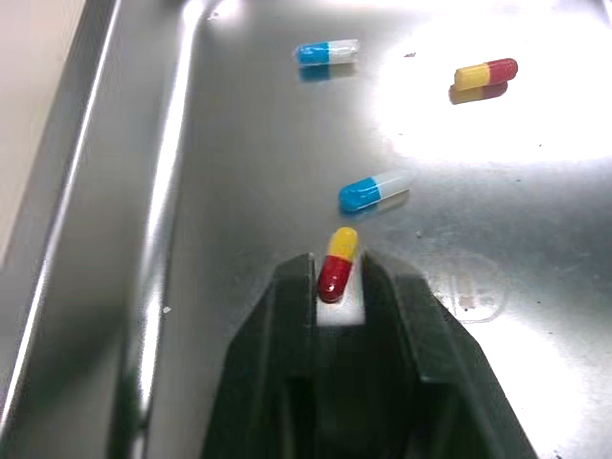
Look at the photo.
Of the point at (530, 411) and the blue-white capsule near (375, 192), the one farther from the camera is the blue-white capsule near (375, 192).
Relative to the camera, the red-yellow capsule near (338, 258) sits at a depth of 10.1 cm.
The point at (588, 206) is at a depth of 10.4 cm.
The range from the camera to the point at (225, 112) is 12.7 cm.
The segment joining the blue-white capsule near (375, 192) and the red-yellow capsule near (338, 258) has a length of 2.3 cm.
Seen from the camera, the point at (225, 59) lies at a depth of 13.7 cm.
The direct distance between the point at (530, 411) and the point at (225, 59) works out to 14.2 cm.
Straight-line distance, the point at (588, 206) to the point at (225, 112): 11.4 cm.
